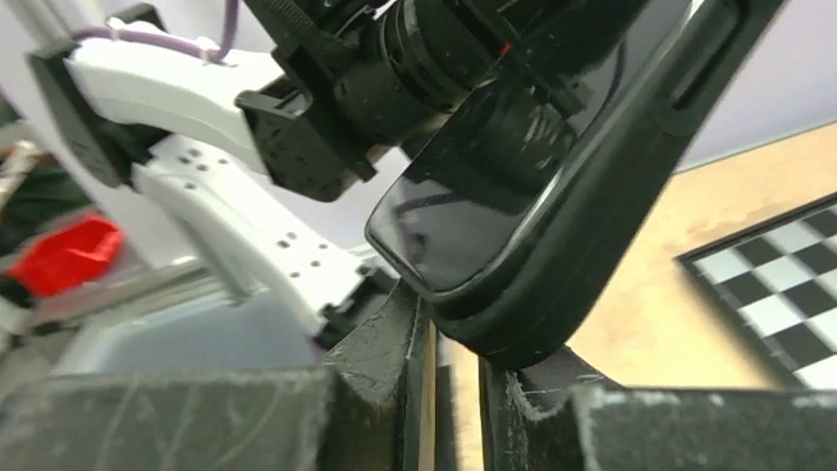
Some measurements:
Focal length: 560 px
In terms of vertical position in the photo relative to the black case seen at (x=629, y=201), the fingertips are further down.
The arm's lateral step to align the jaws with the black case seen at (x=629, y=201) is 26mm to the right.
